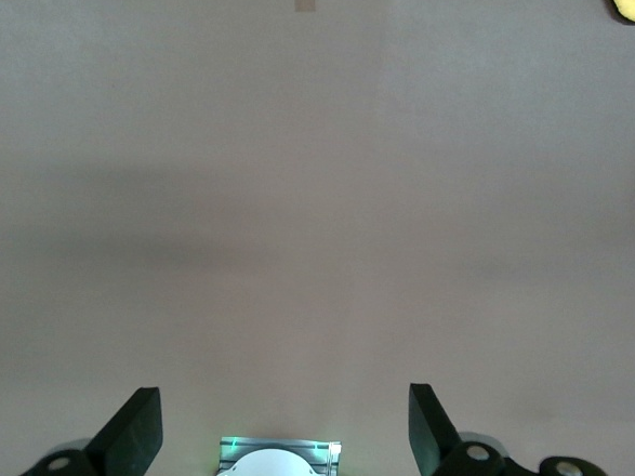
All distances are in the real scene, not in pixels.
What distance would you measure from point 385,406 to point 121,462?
600 millimetres

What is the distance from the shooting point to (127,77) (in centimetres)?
49.9

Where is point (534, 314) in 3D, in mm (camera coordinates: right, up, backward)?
(320, -112, -618)

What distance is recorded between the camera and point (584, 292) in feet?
1.998

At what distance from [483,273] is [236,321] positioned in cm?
35.9

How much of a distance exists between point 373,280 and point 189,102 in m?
0.337

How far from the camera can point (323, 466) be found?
2.285 feet

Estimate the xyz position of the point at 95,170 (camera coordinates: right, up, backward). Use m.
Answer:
(-0.285, 0.087, -0.533)

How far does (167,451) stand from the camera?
0.677 meters

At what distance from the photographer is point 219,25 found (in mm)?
484

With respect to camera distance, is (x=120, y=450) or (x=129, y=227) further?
(x=129, y=227)

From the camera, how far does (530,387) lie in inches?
25.92

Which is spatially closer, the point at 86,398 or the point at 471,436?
the point at 86,398

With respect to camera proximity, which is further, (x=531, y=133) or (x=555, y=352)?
(x=555, y=352)

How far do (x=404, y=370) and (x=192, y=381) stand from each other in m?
0.324

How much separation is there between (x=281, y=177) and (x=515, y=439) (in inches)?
22.56

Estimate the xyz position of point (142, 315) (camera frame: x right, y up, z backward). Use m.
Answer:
(-0.252, -0.111, -0.599)

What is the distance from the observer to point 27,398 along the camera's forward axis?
63.7 cm

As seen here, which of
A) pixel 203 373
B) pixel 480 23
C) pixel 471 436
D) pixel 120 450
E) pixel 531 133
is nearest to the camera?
pixel 120 450

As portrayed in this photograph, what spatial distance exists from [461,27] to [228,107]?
295 mm

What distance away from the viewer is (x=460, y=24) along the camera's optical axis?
0.493 meters

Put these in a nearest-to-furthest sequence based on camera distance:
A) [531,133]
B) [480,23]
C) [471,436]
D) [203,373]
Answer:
1. [480,23]
2. [531,133]
3. [203,373]
4. [471,436]

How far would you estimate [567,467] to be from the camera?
9.6cm
